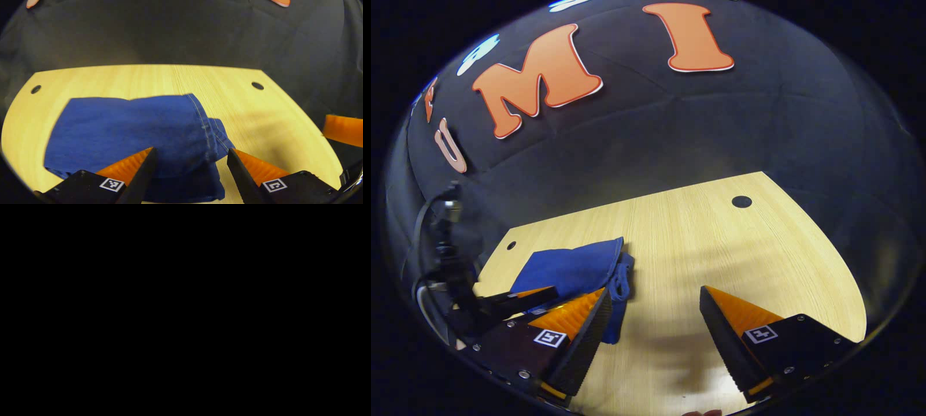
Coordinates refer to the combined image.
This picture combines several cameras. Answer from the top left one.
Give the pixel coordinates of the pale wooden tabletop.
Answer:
(283, 118)

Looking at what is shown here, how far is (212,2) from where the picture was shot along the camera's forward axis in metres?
0.239

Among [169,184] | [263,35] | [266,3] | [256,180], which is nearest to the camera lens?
[256,180]

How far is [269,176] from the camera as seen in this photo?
0.077m

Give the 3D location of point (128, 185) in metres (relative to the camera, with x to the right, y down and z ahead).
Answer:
(-0.040, 0.069, 0.077)

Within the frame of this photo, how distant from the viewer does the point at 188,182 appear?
15.4 centimetres

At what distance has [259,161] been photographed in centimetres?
10.4

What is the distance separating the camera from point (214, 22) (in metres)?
0.293

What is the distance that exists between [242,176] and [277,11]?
0.446m

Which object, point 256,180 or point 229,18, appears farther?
point 229,18

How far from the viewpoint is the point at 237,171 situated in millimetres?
107

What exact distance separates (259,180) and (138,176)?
9.4cm

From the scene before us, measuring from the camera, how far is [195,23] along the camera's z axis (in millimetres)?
299

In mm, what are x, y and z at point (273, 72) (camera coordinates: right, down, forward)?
(352, -125, 428)

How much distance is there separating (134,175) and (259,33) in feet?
1.481

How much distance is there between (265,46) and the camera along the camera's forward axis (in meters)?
0.345

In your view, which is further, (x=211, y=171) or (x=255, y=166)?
(x=211, y=171)

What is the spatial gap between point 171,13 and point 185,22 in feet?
0.150
